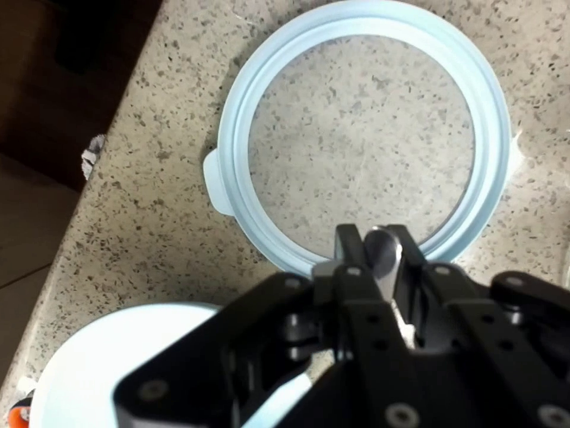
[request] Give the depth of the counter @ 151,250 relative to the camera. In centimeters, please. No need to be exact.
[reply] ~33 centimeters
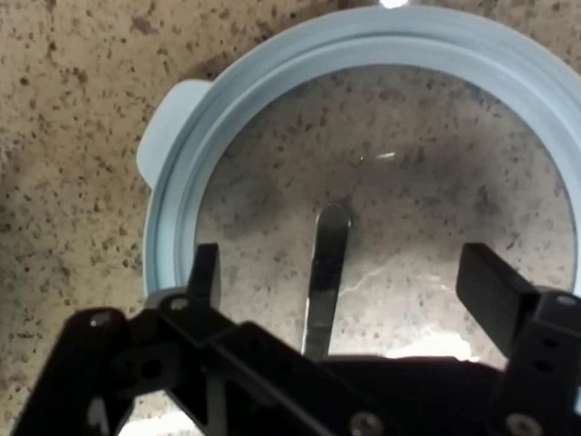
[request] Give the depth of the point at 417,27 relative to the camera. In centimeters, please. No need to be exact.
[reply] ~17 centimeters
